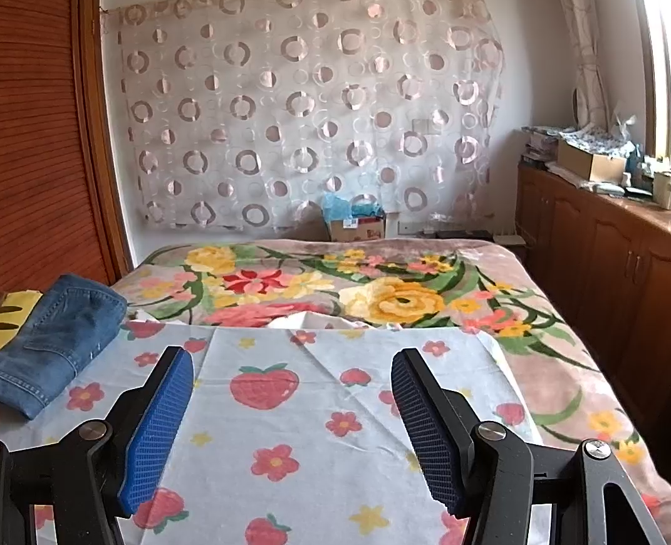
Q: Give me the depth of pixel (555,58). Answer in meters.
A: 1.9 m
Q: How far is pixel (160,70) from where the picture was taken in meters?
A: 2.0 m
Q: how far away is pixel (160,70) from pixel (418,61)
Answer in meters.
A: 1.5 m
Q: Does pixel (196,183) appear closer to the camera than pixel (418,61) in this picture?
A: No
Q: How far off is pixel (555,58) from pixel (509,244) in meters?
A: 1.2 m
